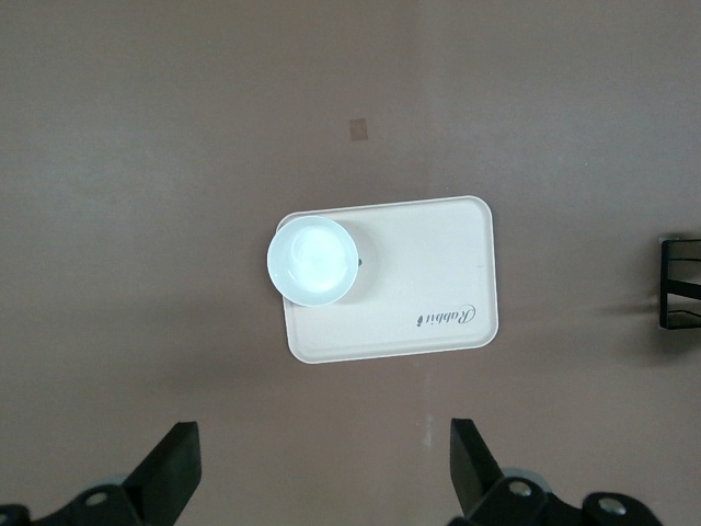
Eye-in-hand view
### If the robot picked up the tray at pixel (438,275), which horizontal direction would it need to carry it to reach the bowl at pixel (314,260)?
Left.

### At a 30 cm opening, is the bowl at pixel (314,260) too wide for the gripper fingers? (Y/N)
N.

